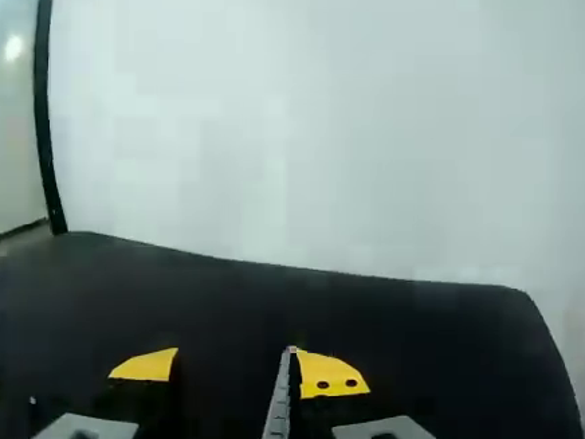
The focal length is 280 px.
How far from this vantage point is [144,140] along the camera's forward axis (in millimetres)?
536

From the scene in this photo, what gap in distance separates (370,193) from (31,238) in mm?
1039

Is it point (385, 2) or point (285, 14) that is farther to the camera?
point (285, 14)

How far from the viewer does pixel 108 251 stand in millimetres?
572

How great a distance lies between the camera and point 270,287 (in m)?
0.436

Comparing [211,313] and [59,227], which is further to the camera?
[59,227]

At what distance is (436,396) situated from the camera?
0.699 feet

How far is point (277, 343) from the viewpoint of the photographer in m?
0.312

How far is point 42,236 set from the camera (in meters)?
0.711

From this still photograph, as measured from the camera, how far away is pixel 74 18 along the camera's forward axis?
1.641 feet

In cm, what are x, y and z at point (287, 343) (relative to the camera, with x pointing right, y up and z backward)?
(-0.1, -14.4, -31.1)

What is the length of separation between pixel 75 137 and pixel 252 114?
22.70 inches

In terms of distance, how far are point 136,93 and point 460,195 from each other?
65.2 cm

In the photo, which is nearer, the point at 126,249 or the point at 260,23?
the point at 260,23

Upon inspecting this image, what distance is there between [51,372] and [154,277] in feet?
0.887

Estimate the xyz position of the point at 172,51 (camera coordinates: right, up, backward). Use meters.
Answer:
(-0.222, 0.337, -0.455)

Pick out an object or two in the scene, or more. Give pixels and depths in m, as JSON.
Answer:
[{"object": "table", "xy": [417, 332], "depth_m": 0.313}]

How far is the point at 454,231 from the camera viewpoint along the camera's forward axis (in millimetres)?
398
